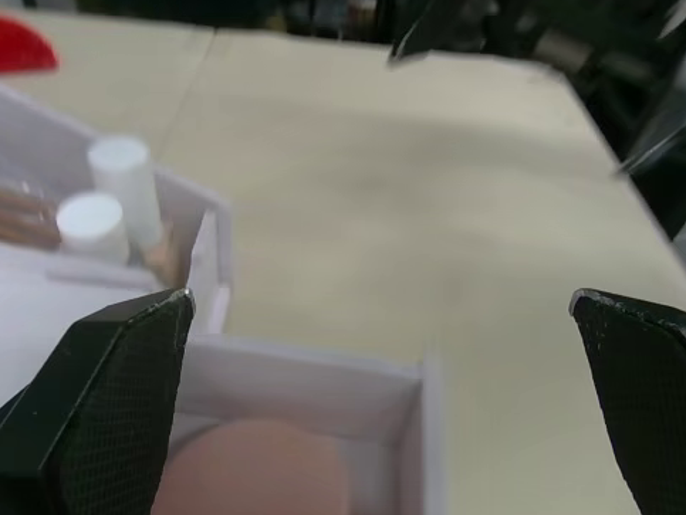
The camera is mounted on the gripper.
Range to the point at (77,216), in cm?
21.9 cm
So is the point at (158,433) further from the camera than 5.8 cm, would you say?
yep
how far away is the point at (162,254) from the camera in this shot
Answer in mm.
252 mm
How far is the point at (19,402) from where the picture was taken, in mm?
62 mm
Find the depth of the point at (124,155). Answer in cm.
24.0 cm
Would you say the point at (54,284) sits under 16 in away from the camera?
yep
